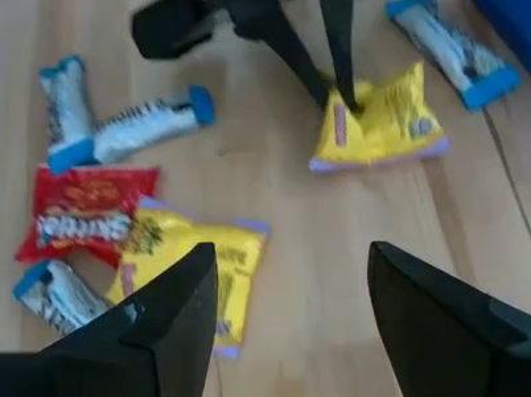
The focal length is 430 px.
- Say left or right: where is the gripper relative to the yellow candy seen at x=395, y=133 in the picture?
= left
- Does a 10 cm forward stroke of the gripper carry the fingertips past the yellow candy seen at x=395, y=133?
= Nope
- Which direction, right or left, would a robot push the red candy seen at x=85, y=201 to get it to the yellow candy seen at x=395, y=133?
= right
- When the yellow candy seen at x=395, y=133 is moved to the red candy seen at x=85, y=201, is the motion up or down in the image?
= down
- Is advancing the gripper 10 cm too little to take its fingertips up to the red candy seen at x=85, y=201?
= Yep
